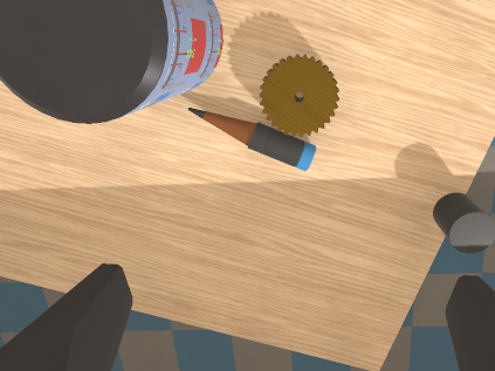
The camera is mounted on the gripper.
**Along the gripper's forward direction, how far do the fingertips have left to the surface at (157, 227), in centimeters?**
14.6 cm

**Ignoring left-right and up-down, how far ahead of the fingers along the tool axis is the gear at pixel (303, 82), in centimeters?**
15.4 cm

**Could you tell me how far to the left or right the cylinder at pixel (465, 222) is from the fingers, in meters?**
Right: 0.108 m

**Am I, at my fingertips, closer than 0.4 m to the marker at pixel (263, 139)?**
Yes

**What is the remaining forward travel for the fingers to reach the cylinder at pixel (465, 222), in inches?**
4.6 in

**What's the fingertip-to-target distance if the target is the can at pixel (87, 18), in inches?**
4.7 in

